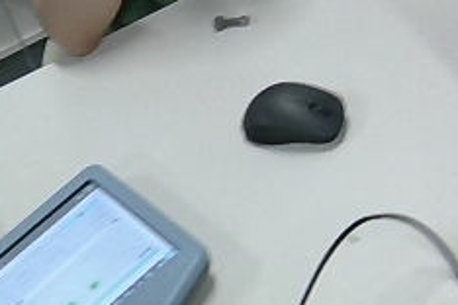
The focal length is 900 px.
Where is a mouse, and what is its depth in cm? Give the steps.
Location: (290, 112)
Edges: (245, 112), (343, 115)
Size in the image = √((343 − 245)² + (115 − 112)²) = 98 px
Physical size ≈ 9.6 cm
Distance = focal length × physical size / size in the image = 900 × 9.6 / 98 = 88.2 cm
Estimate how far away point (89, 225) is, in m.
0.891
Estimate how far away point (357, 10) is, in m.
0.996
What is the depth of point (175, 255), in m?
0.813
